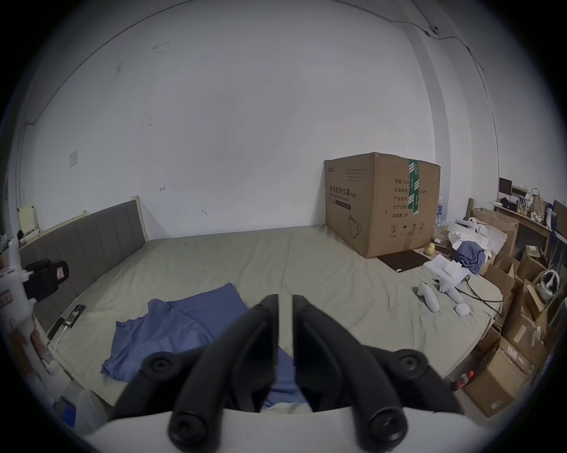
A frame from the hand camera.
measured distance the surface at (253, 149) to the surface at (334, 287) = 101 centimeters.
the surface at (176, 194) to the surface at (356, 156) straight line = 123 centimeters.
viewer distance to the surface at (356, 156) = 75 centimeters.
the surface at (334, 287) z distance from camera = 56 centimeters.
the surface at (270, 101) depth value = 99 centimeters.
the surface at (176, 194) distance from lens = 110 centimeters.
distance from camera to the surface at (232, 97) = 94 centimeters.
